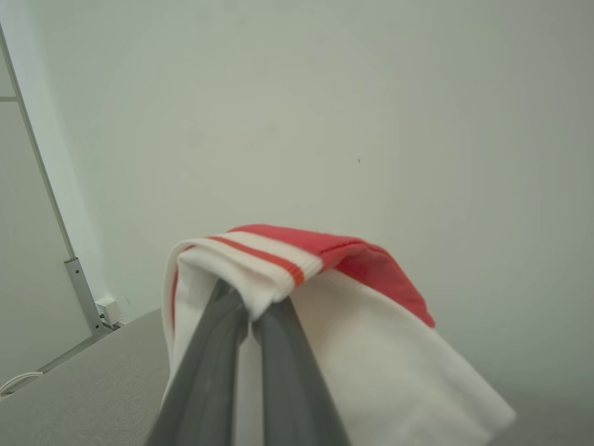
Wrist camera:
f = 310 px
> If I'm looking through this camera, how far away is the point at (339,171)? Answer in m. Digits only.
0.497
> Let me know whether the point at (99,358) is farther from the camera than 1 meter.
nope
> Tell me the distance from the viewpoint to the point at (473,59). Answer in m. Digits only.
0.385
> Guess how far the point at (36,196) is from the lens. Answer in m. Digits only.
0.820
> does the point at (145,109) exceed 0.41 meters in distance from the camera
yep
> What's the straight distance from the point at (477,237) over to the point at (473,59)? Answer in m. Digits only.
0.221
